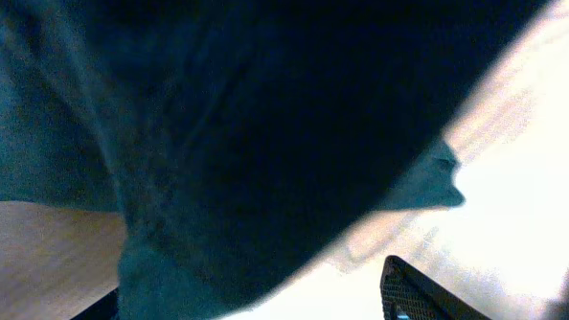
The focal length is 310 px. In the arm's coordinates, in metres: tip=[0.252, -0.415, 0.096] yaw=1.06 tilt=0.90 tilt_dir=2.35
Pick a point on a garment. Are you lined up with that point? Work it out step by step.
Garment: at (256, 103)
Where the gripper would land if lowered straight down: (213, 282)
Gap right in the image ≈ 0.011 m
Gap up in the image ≈ 0.103 m
Image right, in the arm's axes = (cos(yaw), sin(yaw)) = (cos(1.06), sin(1.06)) = (0.489, 0.872)
Image up, in the arm's axes = (-sin(yaw), cos(yaw)) = (-0.872, 0.489)
Move = gap right × image right + gap up × image up = 0.011 × (0.489, 0.872) + 0.103 × (-0.872, 0.489) = (-0.084, 0.060) m
New position = tip + move = (0.252, -0.415) + (-0.084, 0.060) = (0.168, -0.355) m
Distance to move = √((-0.084)² + 0.060²) = 0.103 m
Lined up (within 0.02 m)? 0.103 ≥ 0.02, so no
